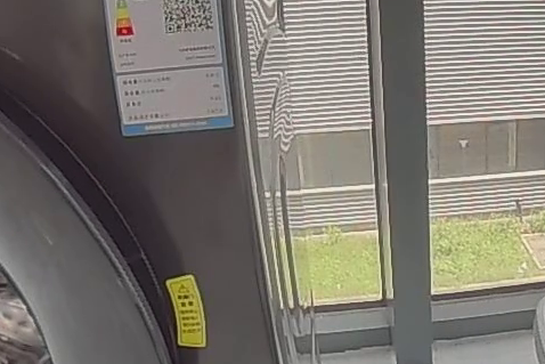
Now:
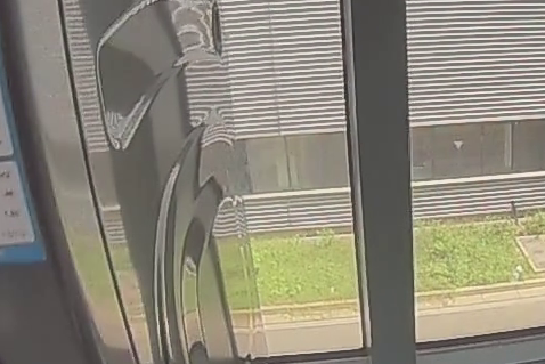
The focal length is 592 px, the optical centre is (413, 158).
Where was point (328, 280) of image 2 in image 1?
[354, 236]
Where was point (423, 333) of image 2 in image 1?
[437, 293]
